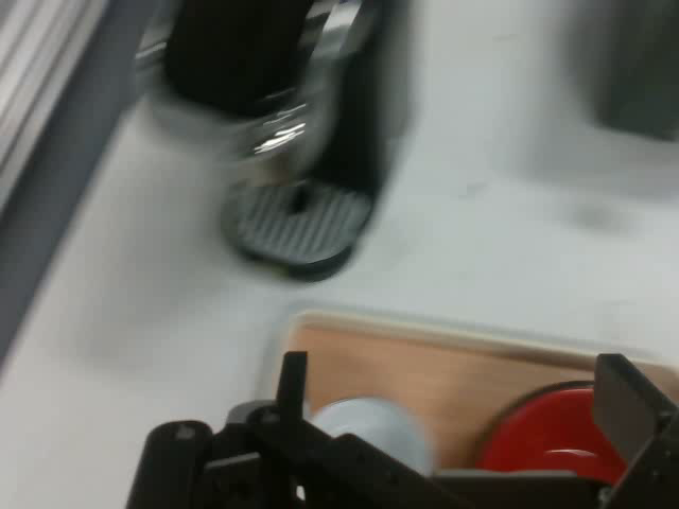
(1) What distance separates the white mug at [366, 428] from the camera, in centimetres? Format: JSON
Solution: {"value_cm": 45.4}
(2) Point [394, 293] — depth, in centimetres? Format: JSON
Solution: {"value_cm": 51.2}
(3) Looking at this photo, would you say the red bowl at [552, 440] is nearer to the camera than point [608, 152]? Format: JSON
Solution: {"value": true}
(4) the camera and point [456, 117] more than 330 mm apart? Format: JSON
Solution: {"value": true}
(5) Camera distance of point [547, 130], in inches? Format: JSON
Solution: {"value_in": 21.7}
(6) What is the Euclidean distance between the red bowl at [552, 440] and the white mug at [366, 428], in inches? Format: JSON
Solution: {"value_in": 5.1}
